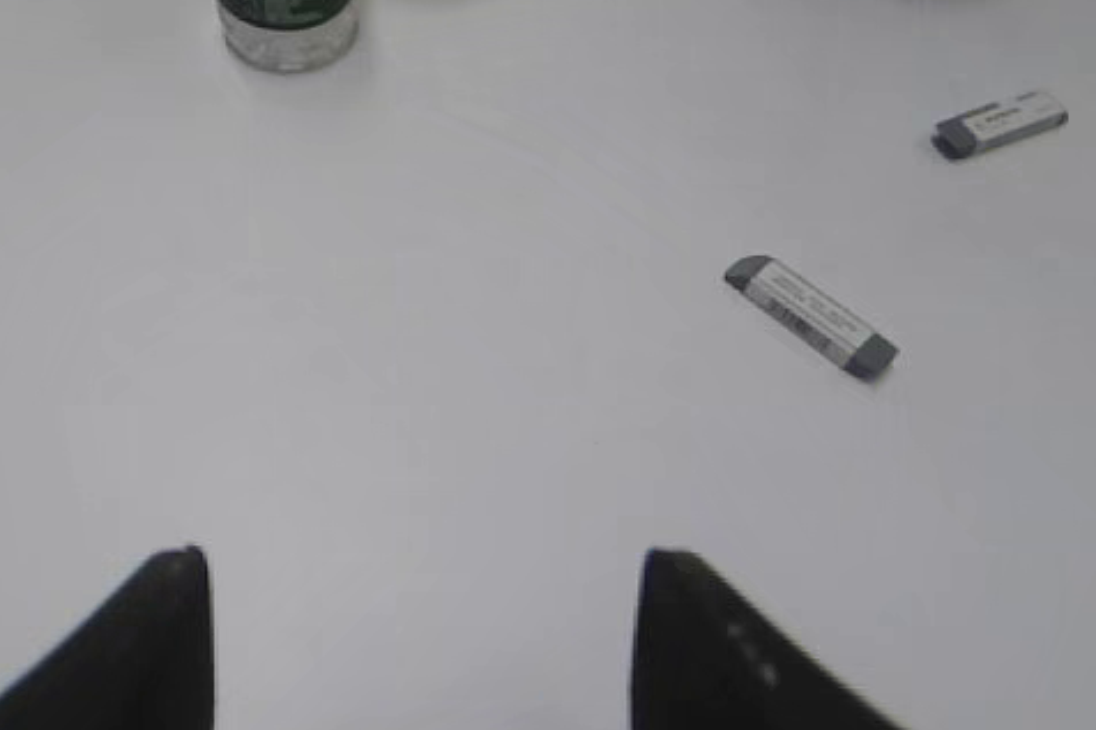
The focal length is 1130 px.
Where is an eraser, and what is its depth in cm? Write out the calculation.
Position in the image: (793, 300)
Opposite edges: (741, 261), (884, 368)
Size in the image = sqrt((884 - 741)^2 + (368 - 261)^2) = 179 px
Physical size ≈ 6.3 cm
Depth = focal length * physical size / size in the image = 1130 * 6.3 / 179 = 39.8 cm
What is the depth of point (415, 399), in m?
0.388
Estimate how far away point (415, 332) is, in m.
0.404
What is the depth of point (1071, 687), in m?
0.337
